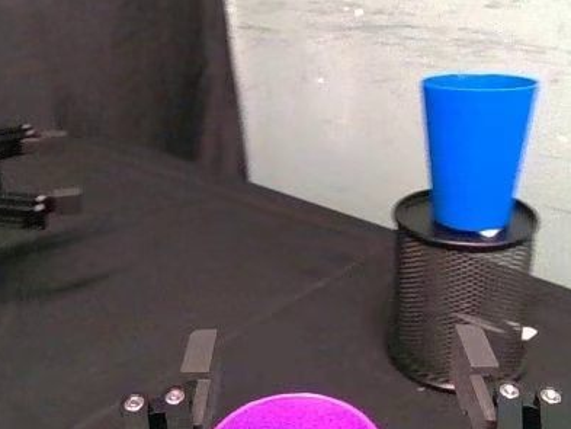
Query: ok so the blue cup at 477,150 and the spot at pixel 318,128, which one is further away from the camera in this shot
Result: the spot at pixel 318,128
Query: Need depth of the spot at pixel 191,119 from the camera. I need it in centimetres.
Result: 104.5 cm
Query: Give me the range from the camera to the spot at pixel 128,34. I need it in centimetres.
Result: 92.0 cm
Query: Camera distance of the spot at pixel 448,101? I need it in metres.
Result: 0.294 m
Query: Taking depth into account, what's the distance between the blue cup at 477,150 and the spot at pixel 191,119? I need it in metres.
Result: 0.808 m
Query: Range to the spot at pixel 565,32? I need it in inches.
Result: 24.9 in
